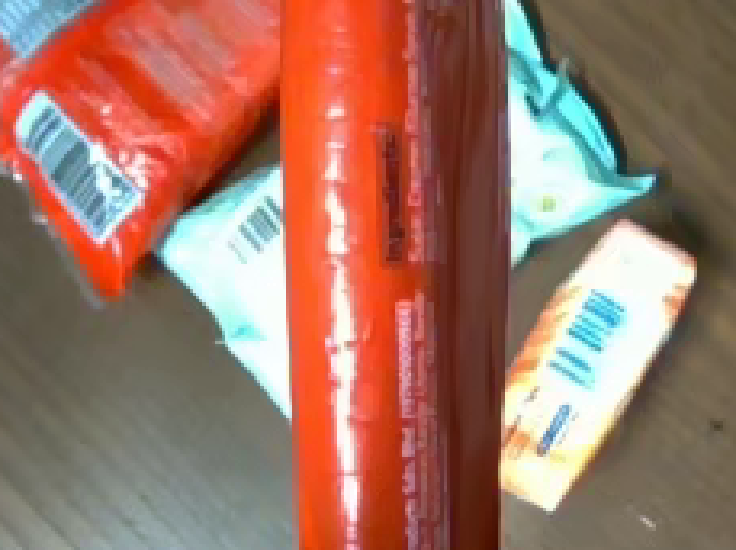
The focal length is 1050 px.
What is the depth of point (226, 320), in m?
0.308
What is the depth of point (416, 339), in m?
0.083
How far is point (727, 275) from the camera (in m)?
0.320
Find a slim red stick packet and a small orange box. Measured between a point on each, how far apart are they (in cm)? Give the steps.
Slim red stick packet: pixel (393, 17), depth ≈ 8.1 cm
Small orange box: pixel (615, 307), depth ≈ 26.6 cm
Difference in the image plane ≈ 5.6 cm
Depth difference = 26.6 − 8.1 = 18.5 cm
Distance = √(difference in the image plane² + depth difference²) = √(5.6² + 18.5²) = 19.3 cm
